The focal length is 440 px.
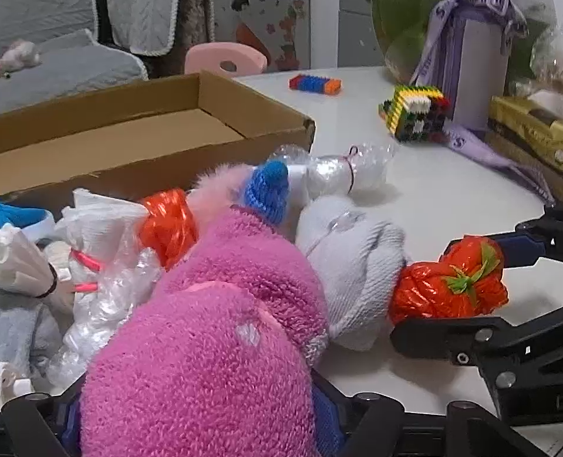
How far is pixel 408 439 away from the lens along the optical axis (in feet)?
0.286

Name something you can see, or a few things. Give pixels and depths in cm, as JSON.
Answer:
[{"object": "white table", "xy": [413, 205], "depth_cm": 33.3}, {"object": "bead cube", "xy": [419, 111], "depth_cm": 41.7}, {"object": "purple bottle", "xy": [478, 53], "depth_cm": 40.3}, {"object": "open cardboard box", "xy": [102, 141], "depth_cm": 41.9}]

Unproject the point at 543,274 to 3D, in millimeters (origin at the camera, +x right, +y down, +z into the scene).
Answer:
(184, 26, 268)

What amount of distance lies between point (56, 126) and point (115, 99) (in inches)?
2.83

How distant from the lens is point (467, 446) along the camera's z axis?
75 mm

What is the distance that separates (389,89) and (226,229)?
553 millimetres

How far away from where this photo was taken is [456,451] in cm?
7.4

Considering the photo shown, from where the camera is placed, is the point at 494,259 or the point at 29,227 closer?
the point at 494,259

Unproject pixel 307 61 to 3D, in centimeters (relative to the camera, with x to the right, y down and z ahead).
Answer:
(11.9, -66.1, 167.5)

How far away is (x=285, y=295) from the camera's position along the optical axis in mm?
142

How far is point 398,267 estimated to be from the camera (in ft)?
0.610

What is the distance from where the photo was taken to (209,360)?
10.2cm

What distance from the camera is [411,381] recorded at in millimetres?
192

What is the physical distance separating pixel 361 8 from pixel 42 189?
1400 millimetres

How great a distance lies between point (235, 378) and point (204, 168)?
0.204 m

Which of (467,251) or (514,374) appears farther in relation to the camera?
(467,251)

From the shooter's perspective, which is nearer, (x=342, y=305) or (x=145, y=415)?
(x=145, y=415)

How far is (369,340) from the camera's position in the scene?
0.190 m
